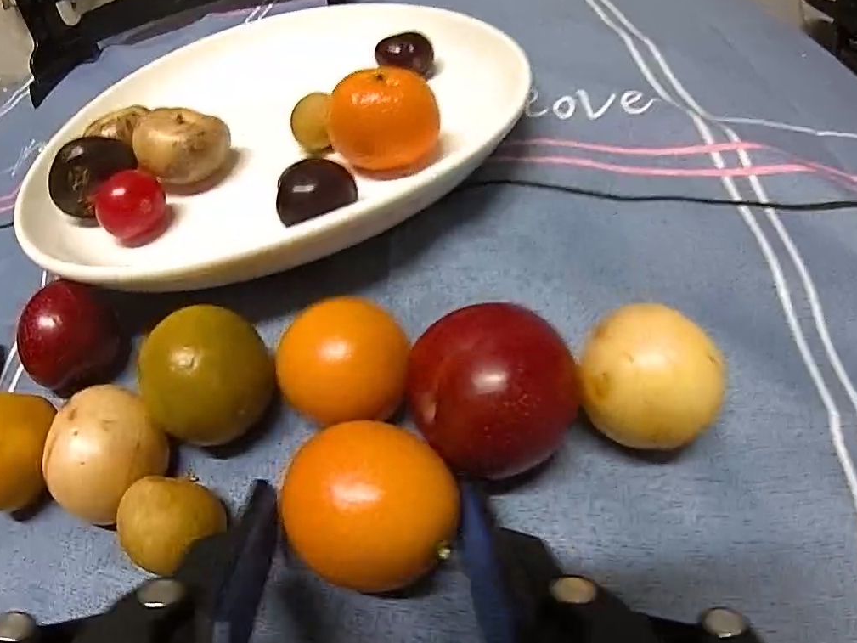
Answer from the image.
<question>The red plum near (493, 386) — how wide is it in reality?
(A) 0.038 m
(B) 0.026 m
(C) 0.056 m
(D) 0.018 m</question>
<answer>A</answer>
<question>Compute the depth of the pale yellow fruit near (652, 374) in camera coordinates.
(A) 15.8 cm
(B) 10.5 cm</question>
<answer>B</answer>
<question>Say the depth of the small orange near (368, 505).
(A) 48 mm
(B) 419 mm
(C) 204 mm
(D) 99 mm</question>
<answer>D</answer>
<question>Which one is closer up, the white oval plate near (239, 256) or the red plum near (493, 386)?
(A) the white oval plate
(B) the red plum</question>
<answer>B</answer>
